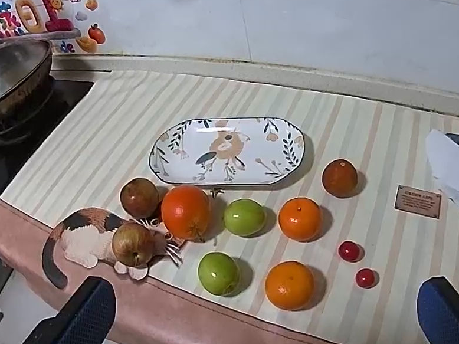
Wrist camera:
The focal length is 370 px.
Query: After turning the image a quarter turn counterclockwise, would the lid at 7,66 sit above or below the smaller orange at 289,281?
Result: below
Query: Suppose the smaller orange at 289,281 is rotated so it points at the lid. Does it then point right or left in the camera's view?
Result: left
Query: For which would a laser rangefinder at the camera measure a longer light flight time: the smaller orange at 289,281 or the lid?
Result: the lid
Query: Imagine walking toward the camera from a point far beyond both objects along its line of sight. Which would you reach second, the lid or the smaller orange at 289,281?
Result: the smaller orange
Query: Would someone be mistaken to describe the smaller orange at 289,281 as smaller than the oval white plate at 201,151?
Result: no
